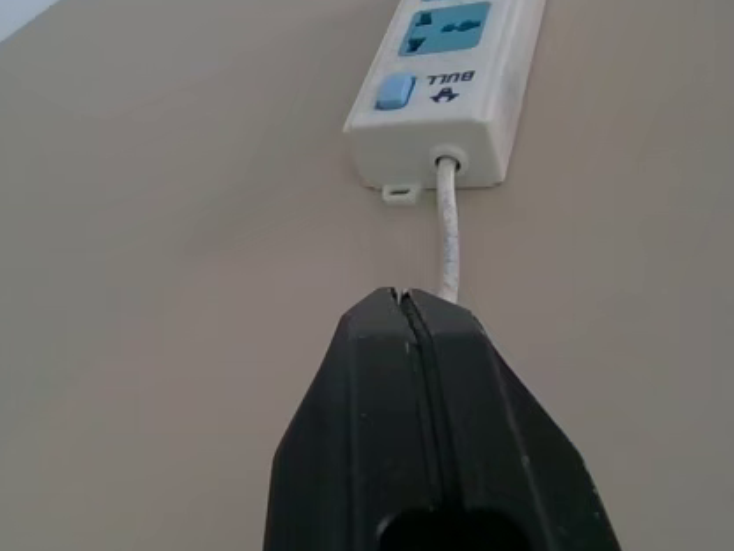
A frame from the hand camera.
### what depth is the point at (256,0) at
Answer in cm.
About 43.6 centimetres

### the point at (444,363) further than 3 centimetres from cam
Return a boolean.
True

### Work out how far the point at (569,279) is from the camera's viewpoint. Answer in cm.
About 23.1 centimetres

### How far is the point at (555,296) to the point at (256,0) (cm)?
About 30.7 centimetres

